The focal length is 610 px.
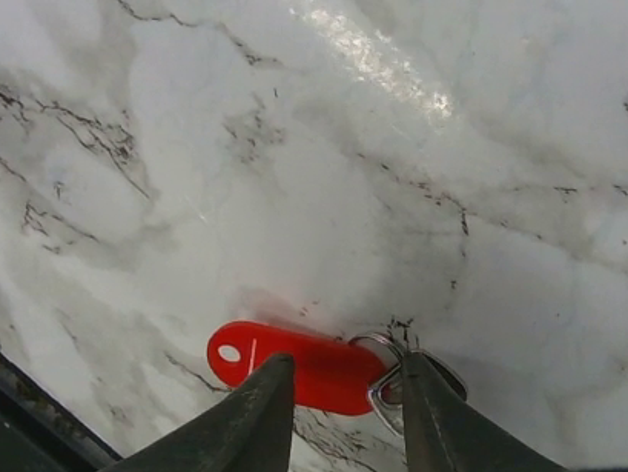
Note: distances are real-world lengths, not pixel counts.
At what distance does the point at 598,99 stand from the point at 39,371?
0.674 feet

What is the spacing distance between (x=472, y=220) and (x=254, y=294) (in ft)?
0.21

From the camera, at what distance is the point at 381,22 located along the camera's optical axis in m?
0.12

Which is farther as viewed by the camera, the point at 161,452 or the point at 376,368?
the point at 376,368

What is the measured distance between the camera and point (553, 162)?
0.12 metres

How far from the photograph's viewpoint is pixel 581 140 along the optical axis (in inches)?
4.45

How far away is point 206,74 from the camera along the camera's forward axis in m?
0.15

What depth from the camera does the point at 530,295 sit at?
129mm

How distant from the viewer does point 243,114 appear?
14.6cm

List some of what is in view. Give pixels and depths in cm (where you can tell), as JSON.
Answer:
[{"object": "white marble-patterned counter", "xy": [490, 99], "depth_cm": 11.8}, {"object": "red oblong plastic tag", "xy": [294, 363]}]

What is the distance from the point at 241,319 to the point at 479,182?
79 mm

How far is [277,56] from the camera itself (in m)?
0.14

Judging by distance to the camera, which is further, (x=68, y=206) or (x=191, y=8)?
(x=68, y=206)

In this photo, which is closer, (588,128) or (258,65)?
(588,128)

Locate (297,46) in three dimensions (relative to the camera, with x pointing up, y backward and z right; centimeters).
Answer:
(4.0, -13.4, -0.3)

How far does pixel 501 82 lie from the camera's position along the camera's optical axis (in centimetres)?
11.6

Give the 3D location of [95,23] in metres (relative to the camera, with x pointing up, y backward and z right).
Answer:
(0.051, -0.156, -0.053)

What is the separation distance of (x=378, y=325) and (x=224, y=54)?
0.240 ft
